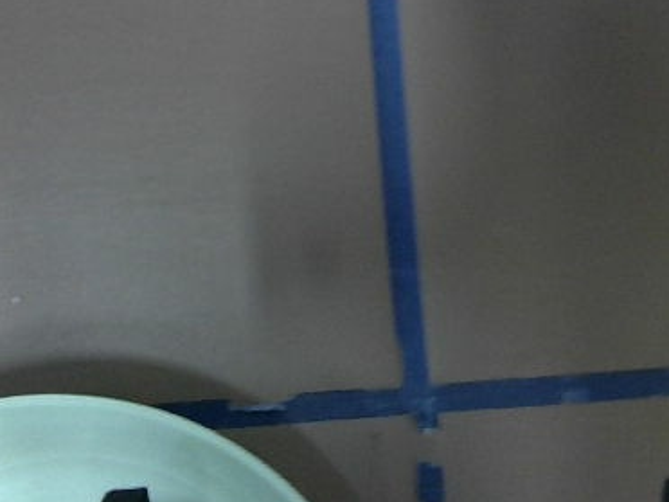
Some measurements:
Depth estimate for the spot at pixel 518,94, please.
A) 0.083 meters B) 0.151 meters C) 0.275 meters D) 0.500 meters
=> C
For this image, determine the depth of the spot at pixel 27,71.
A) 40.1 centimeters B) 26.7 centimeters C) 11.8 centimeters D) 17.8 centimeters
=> B
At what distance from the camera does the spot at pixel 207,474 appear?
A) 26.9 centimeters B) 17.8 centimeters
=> A
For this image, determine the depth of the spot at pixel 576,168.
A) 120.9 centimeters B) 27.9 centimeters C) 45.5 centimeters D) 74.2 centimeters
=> B
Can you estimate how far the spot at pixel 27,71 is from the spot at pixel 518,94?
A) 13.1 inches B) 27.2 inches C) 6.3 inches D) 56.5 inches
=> C
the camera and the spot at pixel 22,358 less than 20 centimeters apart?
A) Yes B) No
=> B
